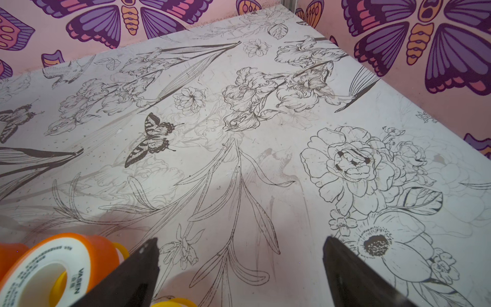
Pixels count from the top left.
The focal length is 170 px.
You point straight at the printed spool @ (x=82, y=255) after moving 12 centimetres left and 4 centimetres down.
